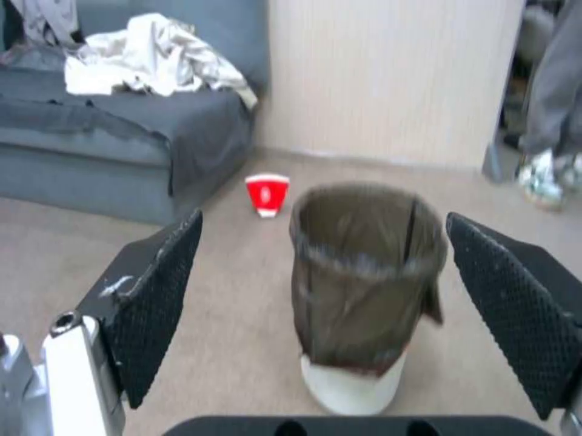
If you stretched a string from pixel (544, 176) straight to the trash can at (364, 290), how long would it be? Reply in plain English. They're about 1241mm apart.
